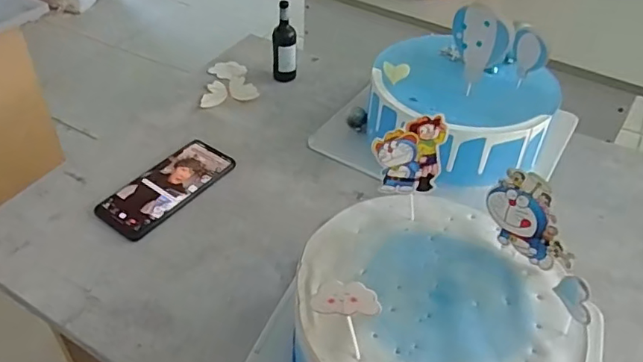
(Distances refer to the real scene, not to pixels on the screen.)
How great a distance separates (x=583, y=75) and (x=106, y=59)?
1587 mm

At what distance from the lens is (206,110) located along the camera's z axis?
72.9 cm

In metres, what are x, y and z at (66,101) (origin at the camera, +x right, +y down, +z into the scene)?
(-0.889, -0.278, 1.798)

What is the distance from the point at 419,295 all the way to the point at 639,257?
0.307 meters

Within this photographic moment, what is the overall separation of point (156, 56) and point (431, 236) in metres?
1.750

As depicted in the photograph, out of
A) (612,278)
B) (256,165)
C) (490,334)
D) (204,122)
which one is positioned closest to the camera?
(490,334)

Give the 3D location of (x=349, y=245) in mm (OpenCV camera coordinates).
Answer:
(21, 50, 421)

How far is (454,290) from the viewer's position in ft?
1.302

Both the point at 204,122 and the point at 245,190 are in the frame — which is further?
the point at 204,122

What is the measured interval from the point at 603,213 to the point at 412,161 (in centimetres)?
31.7

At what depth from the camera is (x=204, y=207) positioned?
585 mm

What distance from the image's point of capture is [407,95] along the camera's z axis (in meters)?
0.616

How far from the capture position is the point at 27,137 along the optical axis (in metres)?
1.086

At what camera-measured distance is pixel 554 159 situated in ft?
2.177

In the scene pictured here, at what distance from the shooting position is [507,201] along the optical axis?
401mm

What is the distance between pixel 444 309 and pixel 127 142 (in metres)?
0.464

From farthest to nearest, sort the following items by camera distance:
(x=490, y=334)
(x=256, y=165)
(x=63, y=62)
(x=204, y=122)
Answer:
(x=63, y=62) > (x=204, y=122) > (x=256, y=165) > (x=490, y=334)

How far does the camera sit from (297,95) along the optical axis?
766mm

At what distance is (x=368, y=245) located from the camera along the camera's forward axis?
423mm

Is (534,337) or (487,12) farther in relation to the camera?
(487,12)

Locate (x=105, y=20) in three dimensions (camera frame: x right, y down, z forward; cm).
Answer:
(-82.4, -61.2, 196.3)

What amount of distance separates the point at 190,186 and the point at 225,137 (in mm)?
124

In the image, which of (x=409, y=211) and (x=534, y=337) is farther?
(x=409, y=211)
